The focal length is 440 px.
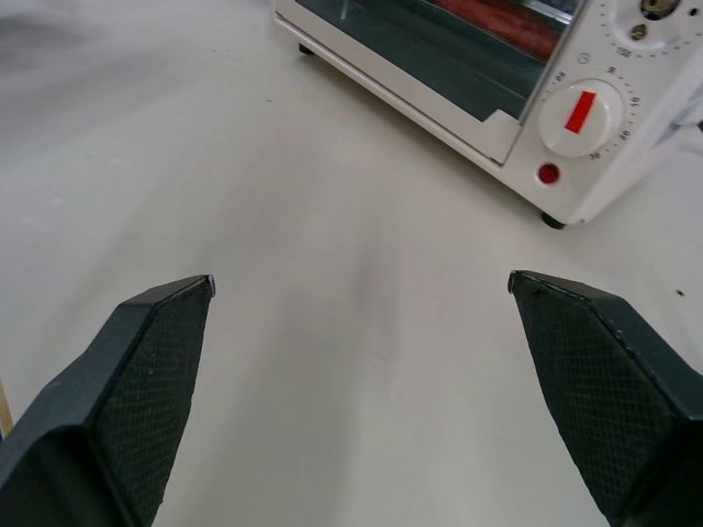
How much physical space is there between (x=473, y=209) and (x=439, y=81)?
0.301 feet

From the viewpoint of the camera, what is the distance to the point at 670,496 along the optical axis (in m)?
0.058

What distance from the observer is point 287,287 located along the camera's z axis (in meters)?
0.227

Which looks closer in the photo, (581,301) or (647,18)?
(581,301)

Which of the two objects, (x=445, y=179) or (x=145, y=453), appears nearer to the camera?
(x=145, y=453)

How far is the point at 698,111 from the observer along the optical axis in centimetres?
26.0

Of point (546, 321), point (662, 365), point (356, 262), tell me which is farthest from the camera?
point (356, 262)

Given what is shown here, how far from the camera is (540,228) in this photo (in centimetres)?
30.2

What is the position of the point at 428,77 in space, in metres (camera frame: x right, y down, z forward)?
(0.058, -0.131, 0.302)

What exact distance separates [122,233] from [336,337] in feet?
0.425

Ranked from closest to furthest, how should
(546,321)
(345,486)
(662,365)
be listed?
(662,365) < (546,321) < (345,486)

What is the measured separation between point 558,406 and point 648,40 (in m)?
0.216

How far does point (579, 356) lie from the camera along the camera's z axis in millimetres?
75

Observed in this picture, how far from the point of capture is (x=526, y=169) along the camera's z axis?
27.2cm

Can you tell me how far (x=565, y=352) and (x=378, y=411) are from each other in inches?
4.66

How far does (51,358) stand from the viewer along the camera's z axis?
175 millimetres

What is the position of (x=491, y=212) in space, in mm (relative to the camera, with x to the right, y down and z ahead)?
(103, -36, 307)

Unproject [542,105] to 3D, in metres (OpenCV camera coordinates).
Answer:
(0.116, -0.093, 0.254)

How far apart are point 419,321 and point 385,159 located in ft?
0.501

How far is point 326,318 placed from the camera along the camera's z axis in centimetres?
21.6

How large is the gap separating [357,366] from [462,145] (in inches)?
6.92

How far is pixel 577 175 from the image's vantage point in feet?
0.827

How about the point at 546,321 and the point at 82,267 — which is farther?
the point at 82,267
